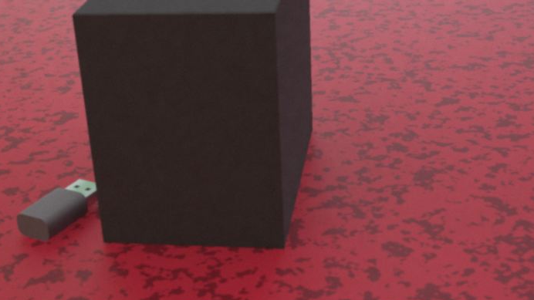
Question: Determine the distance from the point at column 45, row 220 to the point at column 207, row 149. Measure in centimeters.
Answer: About 7 centimeters

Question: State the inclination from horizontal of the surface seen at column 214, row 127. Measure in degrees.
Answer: About 90°

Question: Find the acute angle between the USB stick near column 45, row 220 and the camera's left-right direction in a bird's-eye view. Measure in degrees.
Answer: About 61°

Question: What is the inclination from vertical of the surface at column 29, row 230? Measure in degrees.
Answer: About 0°

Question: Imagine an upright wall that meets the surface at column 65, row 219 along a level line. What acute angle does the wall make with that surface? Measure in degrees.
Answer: About 1°

